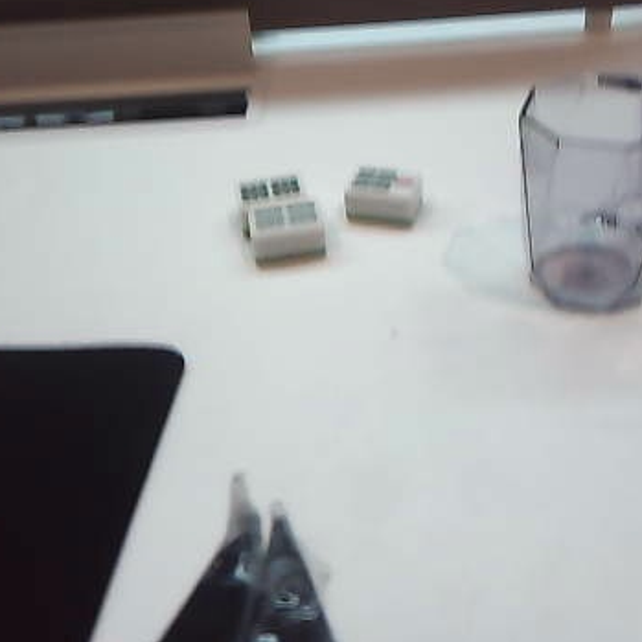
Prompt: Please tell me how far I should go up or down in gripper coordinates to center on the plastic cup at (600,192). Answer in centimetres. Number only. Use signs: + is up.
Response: -12.5

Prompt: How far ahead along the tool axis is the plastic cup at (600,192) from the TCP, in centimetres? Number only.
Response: 29.0

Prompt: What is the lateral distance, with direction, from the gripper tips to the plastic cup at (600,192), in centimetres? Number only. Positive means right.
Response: 12.9

